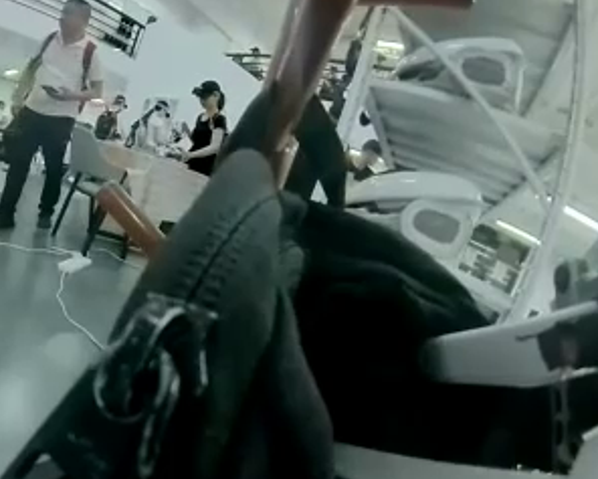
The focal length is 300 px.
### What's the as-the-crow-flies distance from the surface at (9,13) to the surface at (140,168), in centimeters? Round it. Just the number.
481

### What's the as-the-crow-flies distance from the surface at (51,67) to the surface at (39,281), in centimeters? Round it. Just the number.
138

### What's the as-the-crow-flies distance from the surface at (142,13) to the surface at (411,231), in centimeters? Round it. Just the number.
719

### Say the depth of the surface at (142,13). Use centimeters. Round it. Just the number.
513

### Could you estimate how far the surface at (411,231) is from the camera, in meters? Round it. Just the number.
0.85

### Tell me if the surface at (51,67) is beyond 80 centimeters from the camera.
Yes

